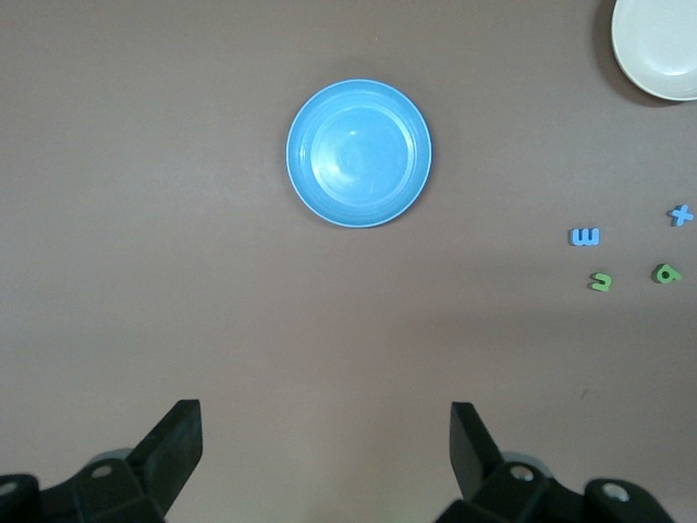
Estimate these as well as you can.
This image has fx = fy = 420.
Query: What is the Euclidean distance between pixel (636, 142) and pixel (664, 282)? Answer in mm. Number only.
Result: 205
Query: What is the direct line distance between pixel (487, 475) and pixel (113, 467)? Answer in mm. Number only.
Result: 97
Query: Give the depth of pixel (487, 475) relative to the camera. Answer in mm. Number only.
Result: 112
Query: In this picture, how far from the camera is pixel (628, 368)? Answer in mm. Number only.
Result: 624
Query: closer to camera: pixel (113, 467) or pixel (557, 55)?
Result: pixel (113, 467)
